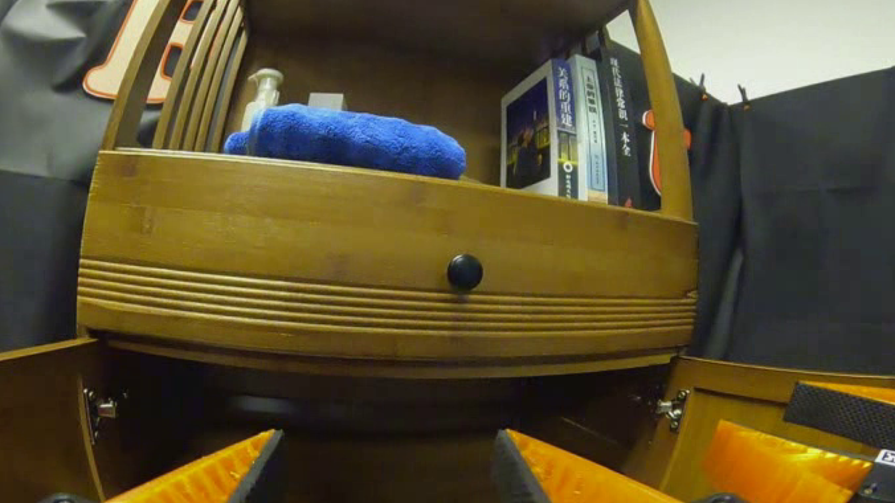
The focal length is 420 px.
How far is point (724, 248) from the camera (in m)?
0.546
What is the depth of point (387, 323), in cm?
20.5
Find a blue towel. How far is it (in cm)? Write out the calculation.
Pixel: (362, 140)
Opposite edges: (251, 127), (462, 151)
Size in the image = √((462 − 251)² + (151 − 127)²) = 212 px
Actual size ≈ 12.2 cm
Distance from the camera = focal length × actual size / size in the image = 420 × 12.2 / 212 = 24.2 cm
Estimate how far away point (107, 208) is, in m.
0.177
